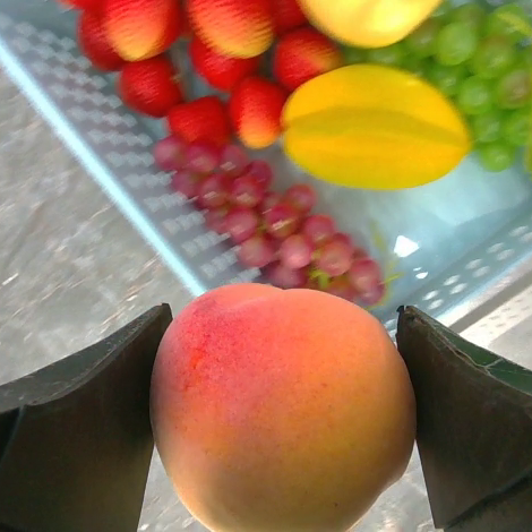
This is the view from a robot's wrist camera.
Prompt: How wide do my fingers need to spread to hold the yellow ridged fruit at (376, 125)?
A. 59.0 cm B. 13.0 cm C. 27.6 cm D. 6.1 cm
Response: D

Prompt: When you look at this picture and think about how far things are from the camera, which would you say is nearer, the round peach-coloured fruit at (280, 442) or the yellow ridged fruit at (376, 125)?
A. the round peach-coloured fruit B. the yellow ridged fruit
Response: A

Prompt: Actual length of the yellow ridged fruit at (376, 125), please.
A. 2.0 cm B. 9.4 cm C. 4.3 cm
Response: B

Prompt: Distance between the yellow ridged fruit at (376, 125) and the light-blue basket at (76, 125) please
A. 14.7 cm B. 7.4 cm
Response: A

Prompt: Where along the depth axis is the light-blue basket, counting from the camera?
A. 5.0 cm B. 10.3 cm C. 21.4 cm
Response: C

